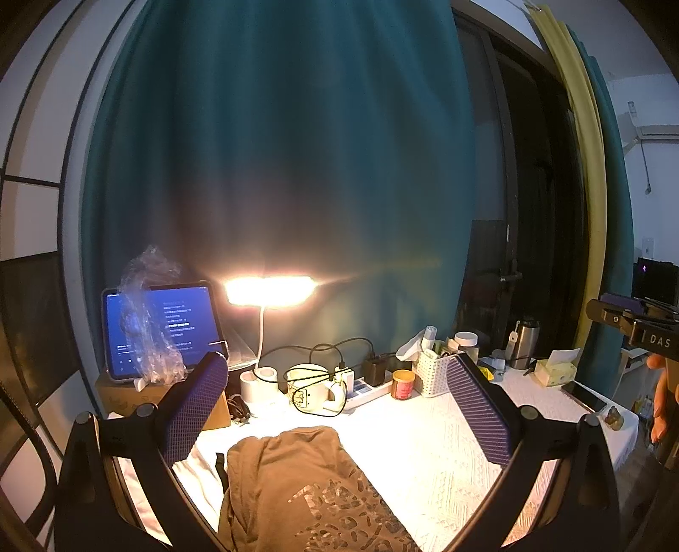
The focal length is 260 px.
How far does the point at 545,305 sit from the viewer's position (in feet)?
2.952

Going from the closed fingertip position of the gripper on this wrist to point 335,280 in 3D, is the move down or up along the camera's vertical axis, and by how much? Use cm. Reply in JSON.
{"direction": "up", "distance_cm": 3.5}

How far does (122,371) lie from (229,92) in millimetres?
567

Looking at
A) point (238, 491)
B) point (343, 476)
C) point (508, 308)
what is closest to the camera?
point (238, 491)

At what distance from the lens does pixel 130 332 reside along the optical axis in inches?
13.25

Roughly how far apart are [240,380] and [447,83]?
820 millimetres

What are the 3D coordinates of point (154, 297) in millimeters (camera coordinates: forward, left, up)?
(405, 344, -31)

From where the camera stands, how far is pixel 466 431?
0.440 metres

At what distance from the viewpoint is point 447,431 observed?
1.483 feet

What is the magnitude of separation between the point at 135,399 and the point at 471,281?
977mm

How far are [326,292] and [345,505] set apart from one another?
0.410 meters

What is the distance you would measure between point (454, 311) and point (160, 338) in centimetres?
66.8

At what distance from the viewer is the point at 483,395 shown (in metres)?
0.074

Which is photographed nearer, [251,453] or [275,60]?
[251,453]

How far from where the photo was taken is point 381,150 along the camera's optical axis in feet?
1.581

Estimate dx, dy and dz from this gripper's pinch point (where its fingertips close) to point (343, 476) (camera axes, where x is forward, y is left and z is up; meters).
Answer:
(0.209, -0.010, -0.283)

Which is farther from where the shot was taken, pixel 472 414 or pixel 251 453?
pixel 251 453

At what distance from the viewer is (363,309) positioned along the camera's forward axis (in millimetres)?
582

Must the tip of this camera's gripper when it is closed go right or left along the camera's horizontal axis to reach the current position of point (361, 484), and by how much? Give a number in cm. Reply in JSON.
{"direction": "right", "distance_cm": 3.8}

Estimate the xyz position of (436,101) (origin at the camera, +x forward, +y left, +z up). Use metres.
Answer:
(0.441, -0.215, 0.391)

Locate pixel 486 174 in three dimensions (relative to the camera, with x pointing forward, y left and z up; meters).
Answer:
(0.713, -0.497, 0.355)

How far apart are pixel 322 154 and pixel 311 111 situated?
0.099 meters

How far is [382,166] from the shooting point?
0.493 meters

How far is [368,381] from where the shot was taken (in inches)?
24.27

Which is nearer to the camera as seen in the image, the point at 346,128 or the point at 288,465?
the point at 288,465

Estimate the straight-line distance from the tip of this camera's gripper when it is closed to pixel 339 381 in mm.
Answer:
443

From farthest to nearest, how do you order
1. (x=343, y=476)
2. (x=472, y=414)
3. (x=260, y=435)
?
(x=260, y=435)
(x=343, y=476)
(x=472, y=414)
